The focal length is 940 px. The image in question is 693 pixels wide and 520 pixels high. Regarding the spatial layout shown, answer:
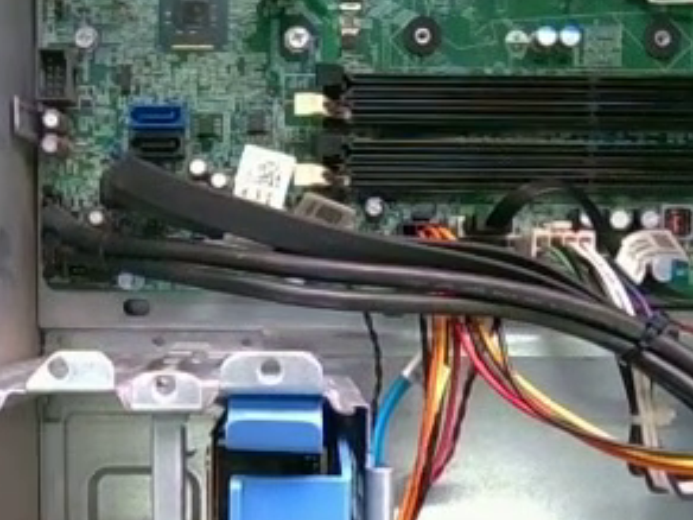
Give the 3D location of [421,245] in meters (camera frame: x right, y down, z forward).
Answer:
(0.018, -0.003, 0.237)

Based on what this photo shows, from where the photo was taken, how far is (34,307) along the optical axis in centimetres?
30.0

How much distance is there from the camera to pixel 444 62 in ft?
1.00

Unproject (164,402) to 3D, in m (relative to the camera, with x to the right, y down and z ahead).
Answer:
(-0.031, 0.024, 0.157)

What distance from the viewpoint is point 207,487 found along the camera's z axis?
0.17 metres

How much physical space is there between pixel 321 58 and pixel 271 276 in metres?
0.10

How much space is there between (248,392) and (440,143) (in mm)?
161

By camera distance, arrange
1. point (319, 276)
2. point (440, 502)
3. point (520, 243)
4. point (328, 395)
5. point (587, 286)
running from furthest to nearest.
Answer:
point (440, 502), point (520, 243), point (587, 286), point (319, 276), point (328, 395)

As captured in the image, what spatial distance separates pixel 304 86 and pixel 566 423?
136mm

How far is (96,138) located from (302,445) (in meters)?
0.17

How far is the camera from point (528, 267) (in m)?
0.25

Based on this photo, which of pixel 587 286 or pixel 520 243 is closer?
pixel 587 286

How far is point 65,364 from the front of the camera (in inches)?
6.24

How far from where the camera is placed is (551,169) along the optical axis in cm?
30.1

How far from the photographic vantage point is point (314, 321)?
30.8cm

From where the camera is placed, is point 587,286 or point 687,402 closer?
point 687,402

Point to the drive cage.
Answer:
[134, 502]

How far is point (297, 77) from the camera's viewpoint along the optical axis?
30.4 centimetres
